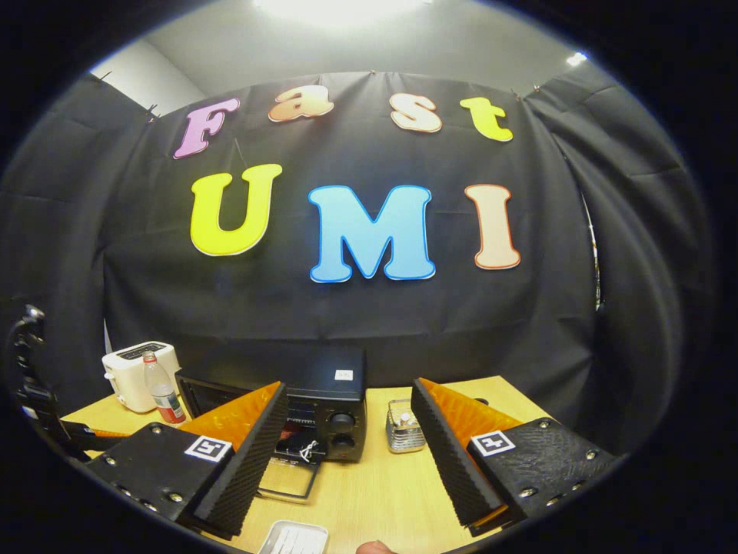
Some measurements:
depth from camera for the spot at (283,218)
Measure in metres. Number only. 0.625
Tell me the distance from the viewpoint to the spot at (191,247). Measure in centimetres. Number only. 61.7
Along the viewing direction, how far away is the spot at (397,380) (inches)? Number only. 24.8
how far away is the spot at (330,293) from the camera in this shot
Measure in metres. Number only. 0.629
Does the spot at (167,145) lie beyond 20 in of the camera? yep
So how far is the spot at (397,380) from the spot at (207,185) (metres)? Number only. 0.889
